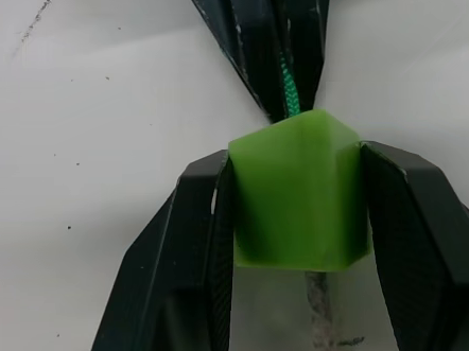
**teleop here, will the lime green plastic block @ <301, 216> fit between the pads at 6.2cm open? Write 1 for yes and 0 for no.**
1

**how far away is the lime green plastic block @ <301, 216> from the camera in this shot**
7.8cm.

